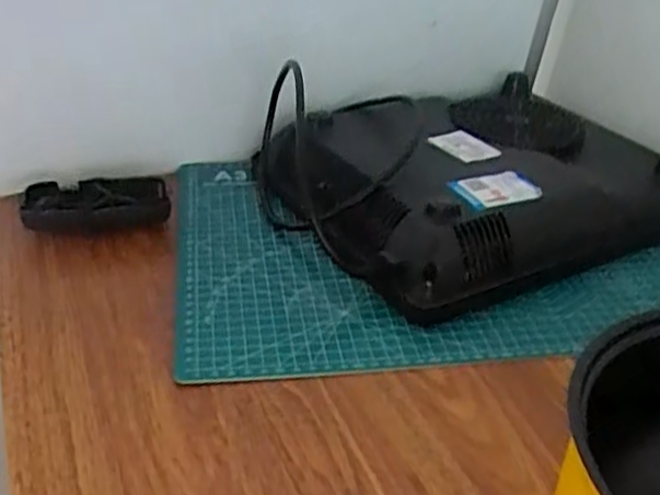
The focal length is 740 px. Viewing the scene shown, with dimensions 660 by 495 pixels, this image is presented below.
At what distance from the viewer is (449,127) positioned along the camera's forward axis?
682mm

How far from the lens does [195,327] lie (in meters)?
0.491

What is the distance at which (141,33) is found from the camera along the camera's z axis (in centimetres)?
35.9

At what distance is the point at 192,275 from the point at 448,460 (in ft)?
0.761

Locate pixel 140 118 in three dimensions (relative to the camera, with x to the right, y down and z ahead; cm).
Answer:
(-13.8, -9.4, 55.0)

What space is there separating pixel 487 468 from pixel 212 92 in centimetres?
31.6

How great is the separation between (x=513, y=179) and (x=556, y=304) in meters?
0.107

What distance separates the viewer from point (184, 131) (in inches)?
23.61

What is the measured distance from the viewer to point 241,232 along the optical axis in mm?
596

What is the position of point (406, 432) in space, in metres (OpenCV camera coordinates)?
(0.044, 0.105, 0.423)

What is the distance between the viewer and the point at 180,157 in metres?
0.661

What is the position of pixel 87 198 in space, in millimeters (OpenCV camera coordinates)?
(-190, -38, 591)

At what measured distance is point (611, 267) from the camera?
57.6 centimetres

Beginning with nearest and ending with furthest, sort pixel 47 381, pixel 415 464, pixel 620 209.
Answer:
1. pixel 415 464
2. pixel 47 381
3. pixel 620 209

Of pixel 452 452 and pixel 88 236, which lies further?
pixel 88 236

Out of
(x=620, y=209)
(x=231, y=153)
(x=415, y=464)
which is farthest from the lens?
(x=231, y=153)

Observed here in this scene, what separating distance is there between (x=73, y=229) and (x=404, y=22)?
1.208ft

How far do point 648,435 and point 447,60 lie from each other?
59.1 cm

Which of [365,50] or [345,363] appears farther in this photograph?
[365,50]

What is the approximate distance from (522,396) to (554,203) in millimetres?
173

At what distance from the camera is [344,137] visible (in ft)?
2.081

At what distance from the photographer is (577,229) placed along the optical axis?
0.549 metres

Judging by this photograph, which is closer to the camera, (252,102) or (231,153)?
(252,102)
